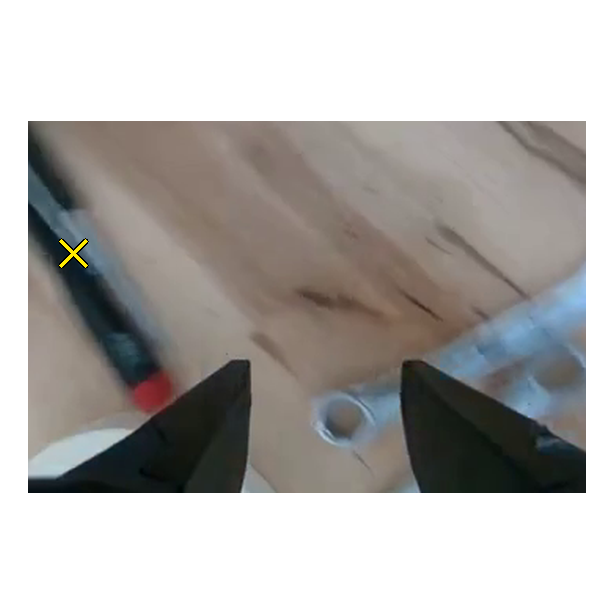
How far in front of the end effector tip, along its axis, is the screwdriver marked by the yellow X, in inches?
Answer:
3.1 in
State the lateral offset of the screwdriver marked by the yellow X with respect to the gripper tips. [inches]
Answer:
left 3.3 in
